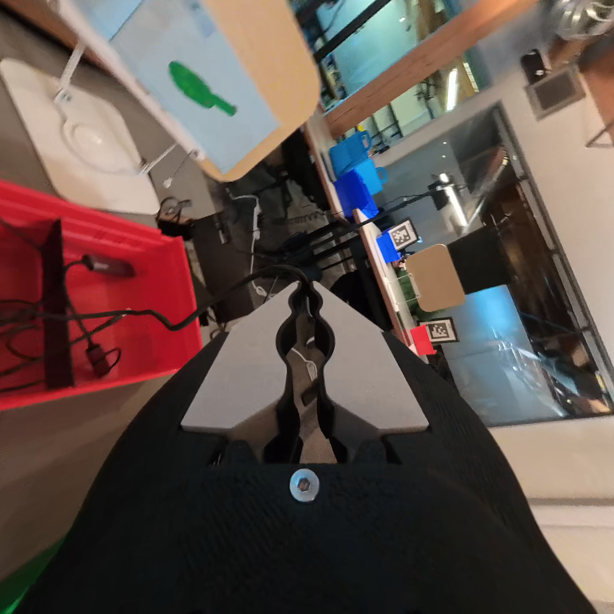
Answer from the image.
I want to know how far the spot at pixel (144, 227) is from the camera. Answer in meters. I'd say 0.37 m.
I want to know how far the spot at pixel (329, 42) is from the camera. Answer in meters. I'd say 1.52 m.
I want to know how far the spot at pixel (446, 297) is from the camera. Answer in meters. I'd say 1.41 m.
I want to know how far the spot at pixel (172, 349) is from the camera. Answer in meters. I'd say 0.40 m.
I want to know how far the spot at pixel (389, 378) is from the camera. Answer in meters. I'd say 0.08 m.
I want to know how far the spot at pixel (606, 79) is from the camera. Answer in meters. I'd say 2.52 m.
